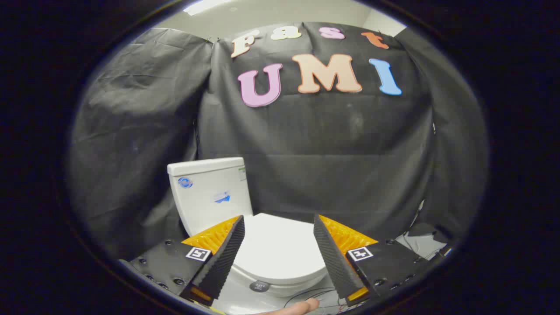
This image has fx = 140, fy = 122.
So how far away from us is point 363,144 in this picture? Measure in mm. Return JSON.
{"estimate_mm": 680}
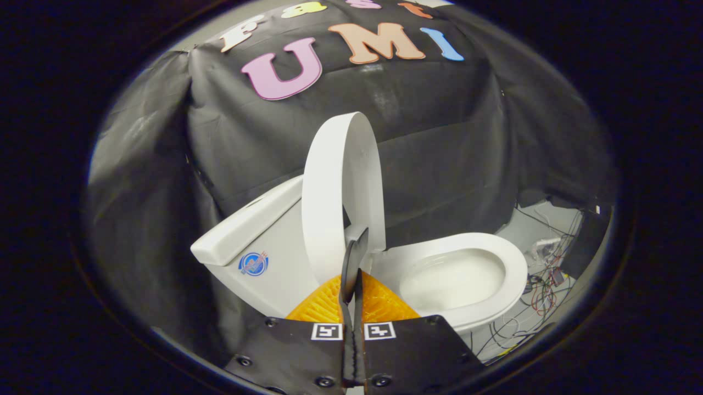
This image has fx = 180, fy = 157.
So how far away from us is the round blue sticker at 252,263 in this picture? Measure in mm. Return JSON.
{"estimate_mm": 224}
